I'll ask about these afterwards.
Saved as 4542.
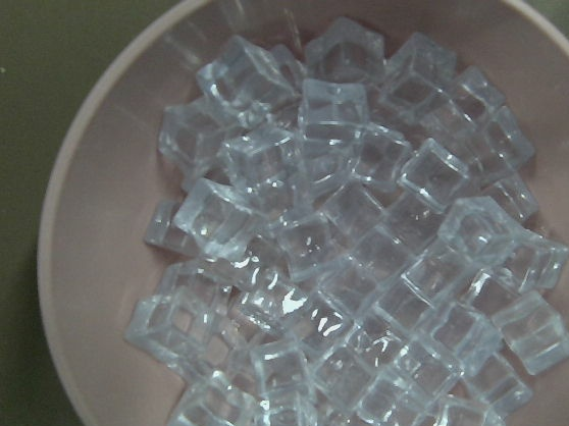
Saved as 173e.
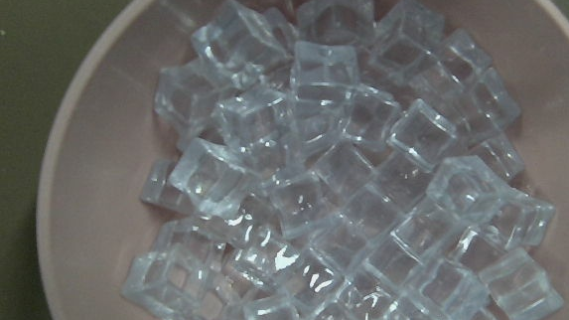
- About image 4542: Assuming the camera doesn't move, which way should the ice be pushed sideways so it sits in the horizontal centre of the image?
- left
